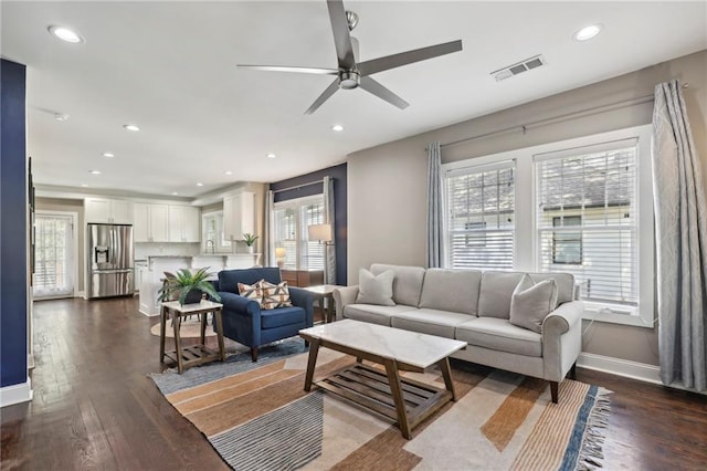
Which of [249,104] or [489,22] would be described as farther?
[249,104]

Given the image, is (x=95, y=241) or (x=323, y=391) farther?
(x=95, y=241)

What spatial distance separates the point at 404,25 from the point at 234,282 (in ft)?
10.5

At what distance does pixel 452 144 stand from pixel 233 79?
2642 millimetres

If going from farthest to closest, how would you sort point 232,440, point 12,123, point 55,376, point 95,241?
point 95,241 > point 55,376 > point 12,123 > point 232,440

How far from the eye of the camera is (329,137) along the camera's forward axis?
4641mm

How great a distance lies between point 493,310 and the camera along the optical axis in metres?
3.34

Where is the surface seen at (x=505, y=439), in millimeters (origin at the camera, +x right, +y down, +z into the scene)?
(947, 1271, 2068)

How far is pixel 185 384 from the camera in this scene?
114 inches

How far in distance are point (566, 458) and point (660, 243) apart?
1986mm

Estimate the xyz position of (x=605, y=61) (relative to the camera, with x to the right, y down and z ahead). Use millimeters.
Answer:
(2100, -1447, 2760)

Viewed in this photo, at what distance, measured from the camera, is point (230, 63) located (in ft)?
8.77

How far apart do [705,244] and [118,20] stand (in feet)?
14.8

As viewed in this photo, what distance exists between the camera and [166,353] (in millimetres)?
3707

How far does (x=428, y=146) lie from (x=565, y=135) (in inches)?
61.7

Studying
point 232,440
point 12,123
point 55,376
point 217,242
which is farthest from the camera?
point 217,242

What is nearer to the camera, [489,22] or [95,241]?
[489,22]

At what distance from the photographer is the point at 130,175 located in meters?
6.65

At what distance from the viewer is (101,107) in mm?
3471

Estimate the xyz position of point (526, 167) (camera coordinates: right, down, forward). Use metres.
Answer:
(1.87, -0.73, 3.59)

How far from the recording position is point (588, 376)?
3025mm

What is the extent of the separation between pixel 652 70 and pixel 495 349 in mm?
2764

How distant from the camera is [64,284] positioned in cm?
802
